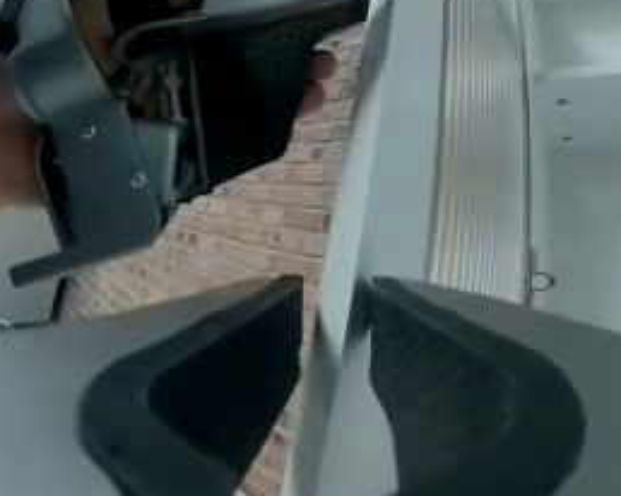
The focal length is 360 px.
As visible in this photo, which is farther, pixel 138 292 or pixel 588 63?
pixel 138 292

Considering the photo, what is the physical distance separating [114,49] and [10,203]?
0.235 feet

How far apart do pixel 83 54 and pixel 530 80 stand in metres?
0.413

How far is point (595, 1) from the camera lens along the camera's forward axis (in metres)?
0.442

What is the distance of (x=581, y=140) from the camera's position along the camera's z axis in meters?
0.439

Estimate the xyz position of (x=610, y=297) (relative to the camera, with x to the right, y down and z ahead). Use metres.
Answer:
(0.418, 0.103, 0.453)

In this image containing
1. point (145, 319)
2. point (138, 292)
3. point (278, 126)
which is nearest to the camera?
point (145, 319)

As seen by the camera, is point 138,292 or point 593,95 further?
point 138,292

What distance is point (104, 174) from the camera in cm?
11.3

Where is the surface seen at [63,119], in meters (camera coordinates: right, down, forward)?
(-0.080, -0.035, 0.101)

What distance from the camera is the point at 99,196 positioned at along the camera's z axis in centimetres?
11.5

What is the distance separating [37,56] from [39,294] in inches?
85.66

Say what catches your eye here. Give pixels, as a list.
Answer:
- door (403, 58)

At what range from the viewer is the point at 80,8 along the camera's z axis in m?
0.096

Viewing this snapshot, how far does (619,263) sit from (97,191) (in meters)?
0.610

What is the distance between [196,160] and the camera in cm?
15.7

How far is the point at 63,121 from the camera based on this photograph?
0.102 m

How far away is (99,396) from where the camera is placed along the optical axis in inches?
2.34
